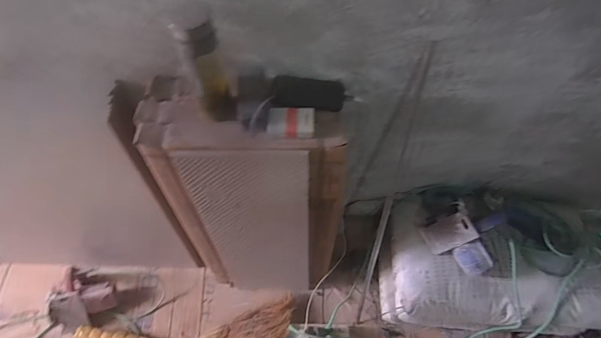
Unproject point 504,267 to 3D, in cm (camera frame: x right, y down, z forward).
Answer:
(58.9, 28.4, 102.7)

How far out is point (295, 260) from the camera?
41.07 inches

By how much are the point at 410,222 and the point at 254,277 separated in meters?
0.522

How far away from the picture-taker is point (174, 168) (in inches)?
27.92

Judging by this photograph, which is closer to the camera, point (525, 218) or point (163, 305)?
point (525, 218)

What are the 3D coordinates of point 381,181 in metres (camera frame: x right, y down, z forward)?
(0.247, 0.038, 1.088)

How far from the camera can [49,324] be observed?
1192 mm

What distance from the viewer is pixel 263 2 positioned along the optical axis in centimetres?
59.1

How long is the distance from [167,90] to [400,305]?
84.9 cm

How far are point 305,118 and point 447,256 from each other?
66.7cm

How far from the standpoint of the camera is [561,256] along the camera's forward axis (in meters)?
1.002

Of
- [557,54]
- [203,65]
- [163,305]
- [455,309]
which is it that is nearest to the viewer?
[203,65]

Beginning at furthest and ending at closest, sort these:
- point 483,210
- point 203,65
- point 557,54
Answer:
point 483,210 > point 557,54 > point 203,65

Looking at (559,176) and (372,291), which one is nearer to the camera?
(559,176)

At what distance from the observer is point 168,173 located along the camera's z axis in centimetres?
74.1

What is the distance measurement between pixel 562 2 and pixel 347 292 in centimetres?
98.2

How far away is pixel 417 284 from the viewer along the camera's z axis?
3.391 ft

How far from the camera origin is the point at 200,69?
582mm

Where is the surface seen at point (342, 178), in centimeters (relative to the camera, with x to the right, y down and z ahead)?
(9.1, 2.0, 76.2)

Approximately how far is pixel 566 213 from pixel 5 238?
6.156ft

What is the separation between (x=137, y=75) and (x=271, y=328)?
870 millimetres

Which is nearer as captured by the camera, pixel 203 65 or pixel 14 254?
pixel 203 65

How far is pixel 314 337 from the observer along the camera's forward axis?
1111 millimetres
